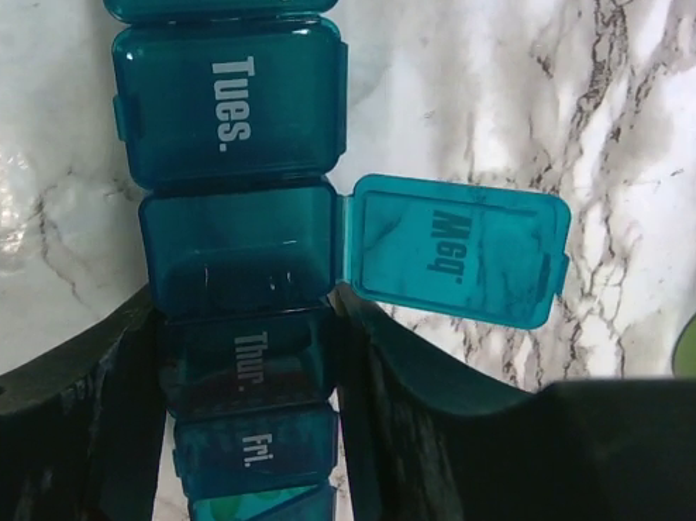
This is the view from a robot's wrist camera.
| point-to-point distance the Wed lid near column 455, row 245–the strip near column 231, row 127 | 4.6 cm. |
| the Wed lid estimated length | 4.0 cm. |
